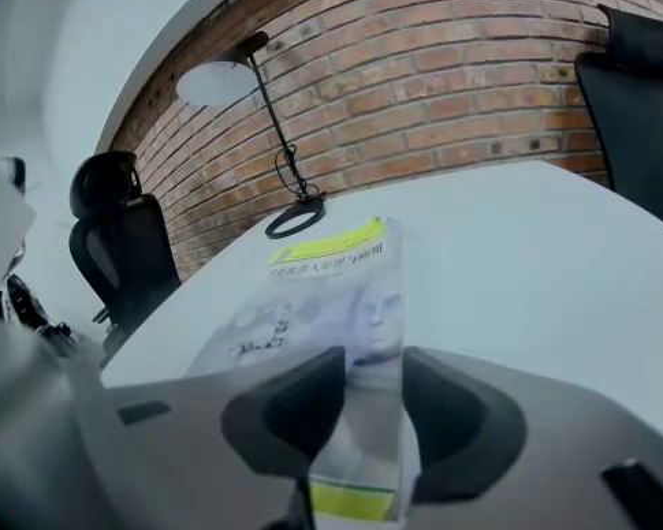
(1) Measure the straight-line distance from point column 491, row 153 to the brick wall seen at column 475, row 77. In centimeters, please.
Solution: About 19.2 centimetres.
(2) Which sits closer to the camera, the brick wall seen at column 475, row 77 or point column 298, row 161, in this frame?
Solution: The brick wall seen at column 475, row 77.
(3) For this image, determine the depth of point column 216, row 85. In centimeters, please.
Solution: About 29.0 centimetres.
(4) Check the photo: how much farther is point column 223, row 157 than point column 420, row 149? In centimeters, please.
Solution: About 20.4 centimetres.
